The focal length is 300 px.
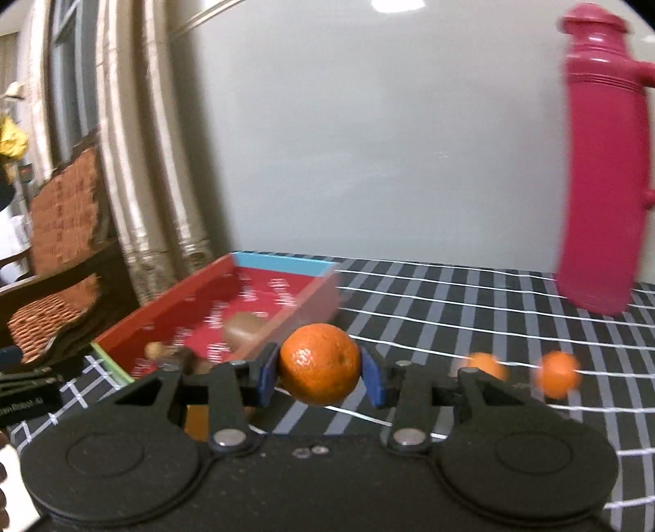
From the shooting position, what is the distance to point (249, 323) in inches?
10.91

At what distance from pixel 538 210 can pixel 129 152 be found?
740 millimetres

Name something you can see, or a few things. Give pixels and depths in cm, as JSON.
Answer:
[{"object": "orange", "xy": [320, 364], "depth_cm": 11.2}, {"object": "checked tablecloth", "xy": [450, 310], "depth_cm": 32.7}]

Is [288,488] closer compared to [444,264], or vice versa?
[288,488]

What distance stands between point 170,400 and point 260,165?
1.806ft

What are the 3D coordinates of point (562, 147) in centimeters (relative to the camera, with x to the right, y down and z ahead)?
(33.6, -17.9, 29.2)

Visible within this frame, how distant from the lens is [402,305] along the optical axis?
1.161 feet

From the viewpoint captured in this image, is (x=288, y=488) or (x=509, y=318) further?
(x=509, y=318)

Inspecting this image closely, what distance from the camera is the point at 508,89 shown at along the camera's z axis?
0.298 metres

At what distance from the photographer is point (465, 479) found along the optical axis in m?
0.041

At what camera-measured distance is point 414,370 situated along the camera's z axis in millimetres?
89

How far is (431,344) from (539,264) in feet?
0.843

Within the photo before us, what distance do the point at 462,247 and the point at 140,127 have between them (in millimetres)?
655

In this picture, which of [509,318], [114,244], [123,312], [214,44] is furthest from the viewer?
[123,312]

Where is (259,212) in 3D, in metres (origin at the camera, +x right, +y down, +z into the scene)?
(-0.124, -0.133, 0.604)

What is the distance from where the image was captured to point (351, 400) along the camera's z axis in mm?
238

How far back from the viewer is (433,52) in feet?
1.061

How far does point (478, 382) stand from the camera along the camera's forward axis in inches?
3.07
